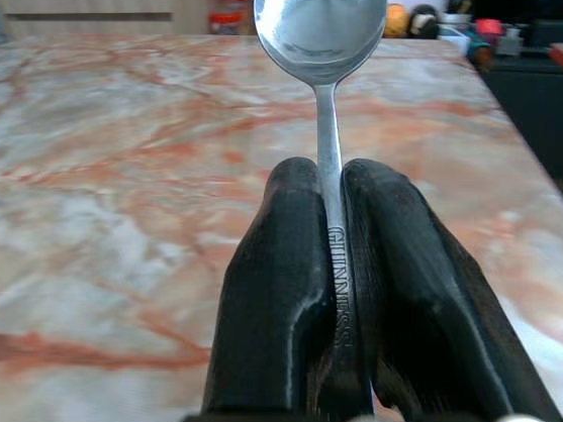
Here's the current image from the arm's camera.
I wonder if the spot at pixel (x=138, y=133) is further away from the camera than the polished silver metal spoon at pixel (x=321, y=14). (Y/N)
Y
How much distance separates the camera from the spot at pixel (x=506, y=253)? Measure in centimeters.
Approximately 24.1 cm
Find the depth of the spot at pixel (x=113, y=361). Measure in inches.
Approximately 7.3 in
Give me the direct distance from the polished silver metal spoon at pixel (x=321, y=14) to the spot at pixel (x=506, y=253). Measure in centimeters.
Approximately 18.7 cm
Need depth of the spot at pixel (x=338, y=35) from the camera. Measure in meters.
Approximately 0.126 m
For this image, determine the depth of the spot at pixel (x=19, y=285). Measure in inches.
Approximately 8.9 in
